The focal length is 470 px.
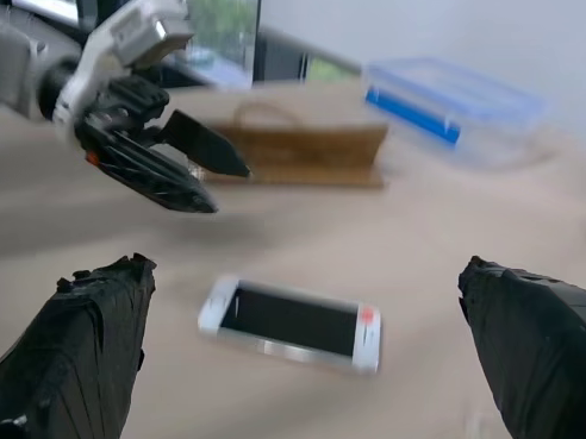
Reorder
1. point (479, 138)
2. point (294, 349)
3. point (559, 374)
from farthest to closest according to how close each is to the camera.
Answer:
point (479, 138) > point (294, 349) > point (559, 374)

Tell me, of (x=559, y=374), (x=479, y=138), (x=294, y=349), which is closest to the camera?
(x=559, y=374)

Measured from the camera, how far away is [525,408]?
7.7cm

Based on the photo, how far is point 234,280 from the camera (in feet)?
1.055

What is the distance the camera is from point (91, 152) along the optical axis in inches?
11.43

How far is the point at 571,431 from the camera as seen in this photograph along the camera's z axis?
67 mm

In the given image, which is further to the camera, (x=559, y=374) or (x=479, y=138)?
(x=479, y=138)

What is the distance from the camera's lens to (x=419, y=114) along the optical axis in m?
0.614

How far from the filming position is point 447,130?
58.8 centimetres

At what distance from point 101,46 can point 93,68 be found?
1.4 centimetres

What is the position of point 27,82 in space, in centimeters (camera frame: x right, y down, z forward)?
(-17.7, -9.2, 30.3)

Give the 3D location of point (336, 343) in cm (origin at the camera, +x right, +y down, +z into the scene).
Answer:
(2.7, 7.8, 29.4)

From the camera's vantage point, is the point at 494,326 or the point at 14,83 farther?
the point at 14,83

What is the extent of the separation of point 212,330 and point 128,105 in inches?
6.06

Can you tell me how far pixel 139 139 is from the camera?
316mm

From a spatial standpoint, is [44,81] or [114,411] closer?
[114,411]

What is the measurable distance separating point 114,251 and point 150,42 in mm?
137

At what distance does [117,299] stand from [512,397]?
0.069 meters

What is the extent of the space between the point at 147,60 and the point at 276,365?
20.9cm

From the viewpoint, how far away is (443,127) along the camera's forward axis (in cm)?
59.0

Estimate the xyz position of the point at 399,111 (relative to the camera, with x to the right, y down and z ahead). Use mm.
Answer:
(140, -143, 638)

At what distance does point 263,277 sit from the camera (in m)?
0.331

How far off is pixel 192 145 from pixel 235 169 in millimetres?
36
